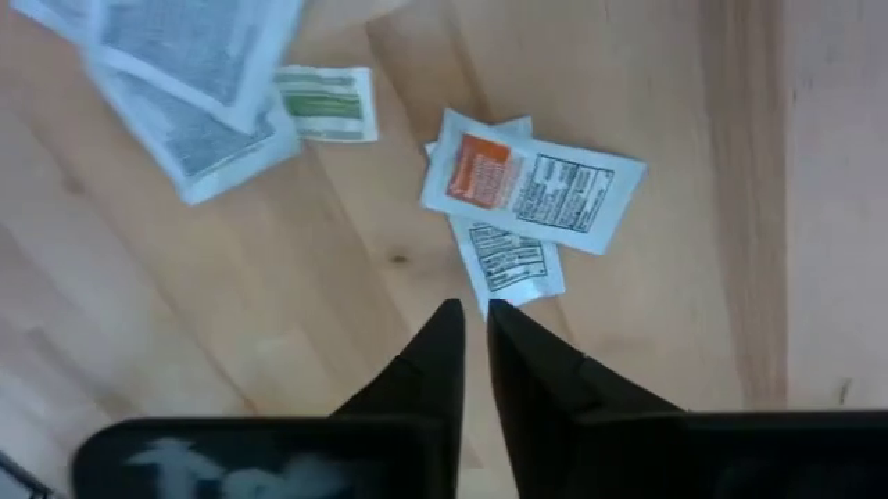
The width of the orange-printed packet @ (537, 187) is 3.0 centimetres.
Lengthwise, the orange-printed packet @ (537, 187) comes in at around 6.2 centimetres.
